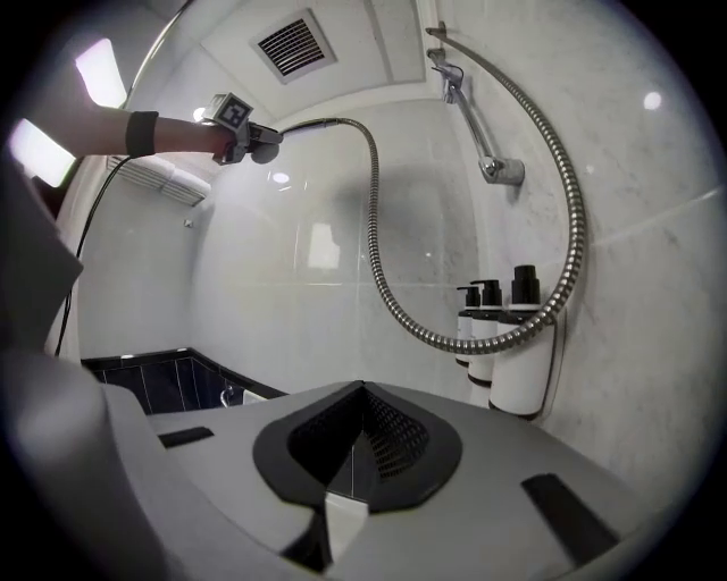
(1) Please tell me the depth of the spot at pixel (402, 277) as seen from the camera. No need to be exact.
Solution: 18 inches
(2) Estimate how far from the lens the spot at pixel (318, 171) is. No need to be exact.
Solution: 22 inches
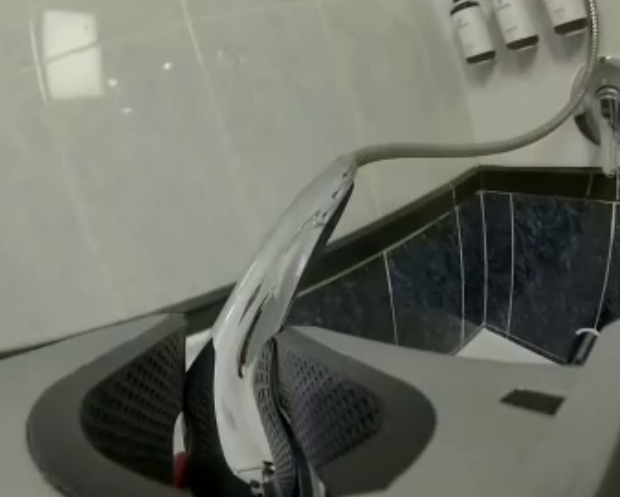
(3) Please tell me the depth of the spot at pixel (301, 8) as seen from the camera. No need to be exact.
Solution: 14 inches
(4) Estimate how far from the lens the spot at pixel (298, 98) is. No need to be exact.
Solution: 15 inches
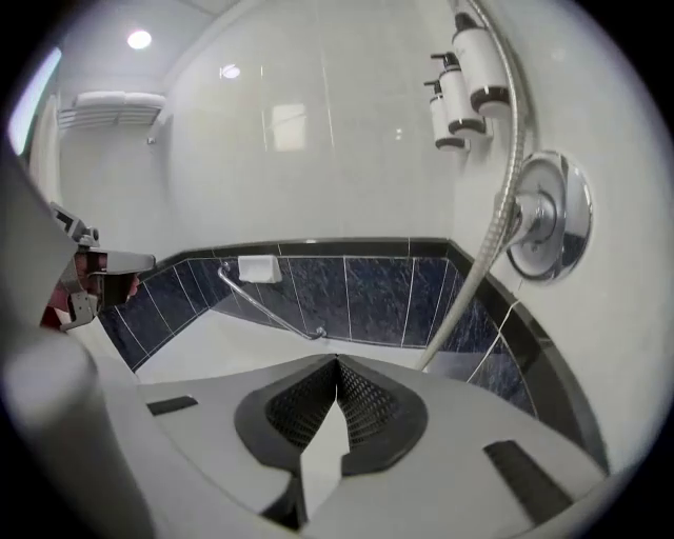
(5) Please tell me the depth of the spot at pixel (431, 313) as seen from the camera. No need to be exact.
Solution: 21 inches
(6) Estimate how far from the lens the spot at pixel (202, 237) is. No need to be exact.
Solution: 28 inches
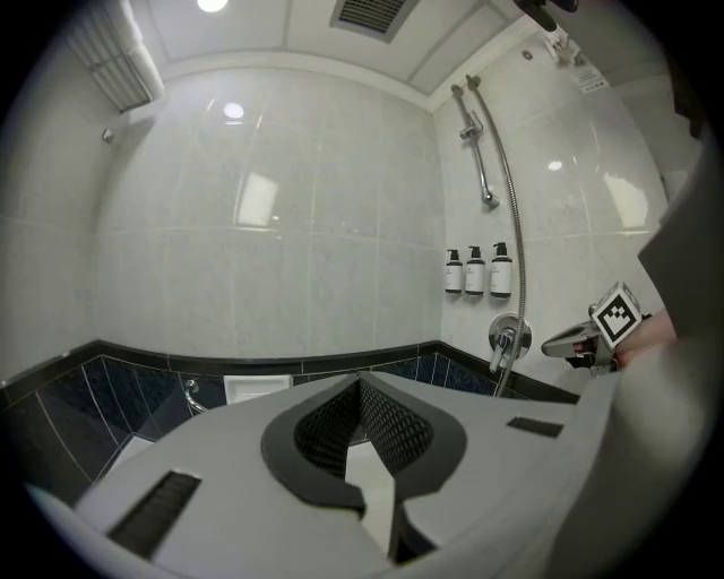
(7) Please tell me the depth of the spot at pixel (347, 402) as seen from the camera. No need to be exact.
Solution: 4 inches
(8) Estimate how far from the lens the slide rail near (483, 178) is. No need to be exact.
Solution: 18 inches
